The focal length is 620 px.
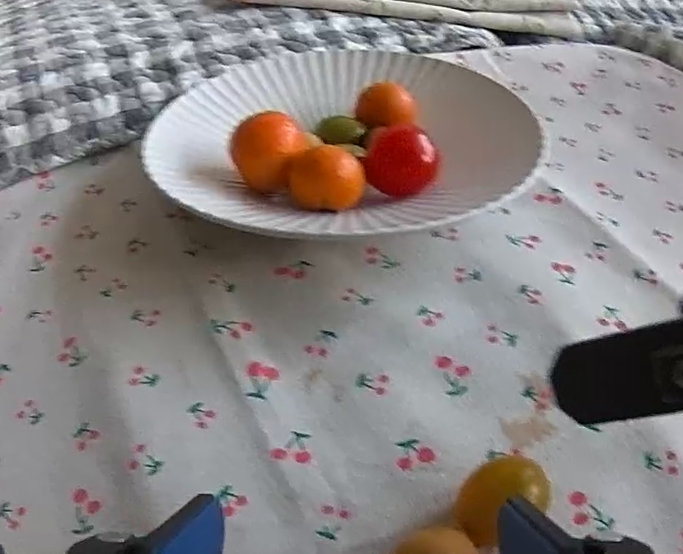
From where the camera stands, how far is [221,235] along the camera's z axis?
313mm

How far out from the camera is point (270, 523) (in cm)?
19.5

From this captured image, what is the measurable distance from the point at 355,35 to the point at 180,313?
0.923 ft

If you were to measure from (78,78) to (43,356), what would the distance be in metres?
0.220

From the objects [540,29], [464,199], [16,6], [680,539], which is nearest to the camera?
[680,539]

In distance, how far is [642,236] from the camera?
0.313 meters

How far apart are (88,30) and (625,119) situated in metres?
0.409

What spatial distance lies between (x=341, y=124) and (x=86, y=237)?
0.514ft

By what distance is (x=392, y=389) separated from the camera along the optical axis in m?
0.240

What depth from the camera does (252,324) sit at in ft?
0.879

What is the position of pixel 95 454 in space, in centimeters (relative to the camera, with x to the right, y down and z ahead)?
(-9.6, 6.6, 21.7)

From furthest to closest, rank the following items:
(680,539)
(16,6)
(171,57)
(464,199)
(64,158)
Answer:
(16,6) → (171,57) → (64,158) → (464,199) → (680,539)

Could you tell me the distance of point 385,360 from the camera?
0.251 m

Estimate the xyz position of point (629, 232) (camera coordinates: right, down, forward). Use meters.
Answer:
(0.159, -0.029, 0.317)

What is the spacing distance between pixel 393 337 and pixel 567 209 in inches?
5.65

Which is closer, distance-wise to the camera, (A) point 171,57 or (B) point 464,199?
(B) point 464,199

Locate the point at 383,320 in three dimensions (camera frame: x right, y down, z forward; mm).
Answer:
(18, 19, 267)

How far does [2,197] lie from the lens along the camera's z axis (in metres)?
0.352

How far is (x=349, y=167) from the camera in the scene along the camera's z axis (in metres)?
0.292

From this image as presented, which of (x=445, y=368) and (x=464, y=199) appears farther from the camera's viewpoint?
(x=464, y=199)

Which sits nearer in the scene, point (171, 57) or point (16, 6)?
point (171, 57)

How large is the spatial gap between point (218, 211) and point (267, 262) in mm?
40

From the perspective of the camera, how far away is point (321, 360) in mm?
252
